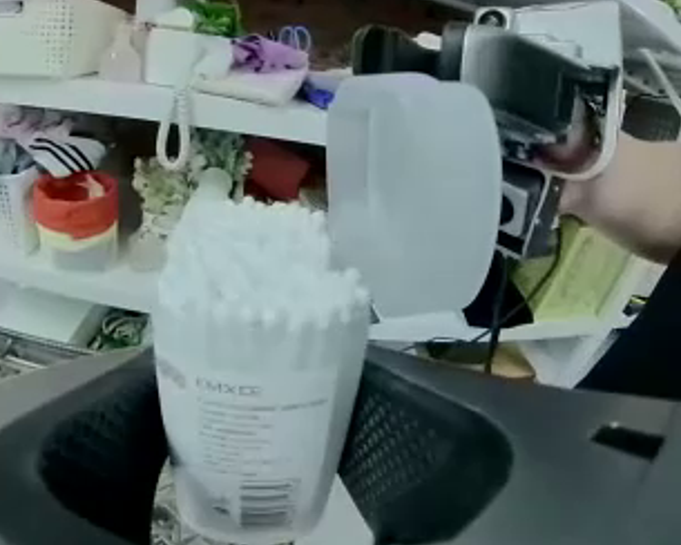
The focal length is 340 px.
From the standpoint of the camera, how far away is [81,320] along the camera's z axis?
0.809m

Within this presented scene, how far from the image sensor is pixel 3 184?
1.462ft

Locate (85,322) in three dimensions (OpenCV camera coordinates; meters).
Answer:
(-0.730, 0.192, 0.838)

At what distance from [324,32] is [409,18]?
316mm

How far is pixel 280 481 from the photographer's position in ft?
0.278

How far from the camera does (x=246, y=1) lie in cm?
82.1

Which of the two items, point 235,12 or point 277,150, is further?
point 277,150

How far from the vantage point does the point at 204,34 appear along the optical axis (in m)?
0.490

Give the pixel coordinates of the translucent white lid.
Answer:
(416,190)

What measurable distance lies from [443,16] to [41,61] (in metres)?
1.254

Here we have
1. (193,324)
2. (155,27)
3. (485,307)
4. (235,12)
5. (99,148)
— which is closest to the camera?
(193,324)

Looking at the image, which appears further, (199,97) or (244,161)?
(244,161)

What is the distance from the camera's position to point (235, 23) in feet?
1.677

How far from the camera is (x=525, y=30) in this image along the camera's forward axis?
15.6 cm

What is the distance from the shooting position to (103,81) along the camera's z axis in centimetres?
40.0

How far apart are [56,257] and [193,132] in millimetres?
420

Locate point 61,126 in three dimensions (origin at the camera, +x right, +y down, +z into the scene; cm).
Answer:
(-66.8, -32.6, 57.7)

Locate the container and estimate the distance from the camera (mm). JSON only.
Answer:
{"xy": [248, 396], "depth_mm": 67}

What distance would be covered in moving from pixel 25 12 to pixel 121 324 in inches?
38.55
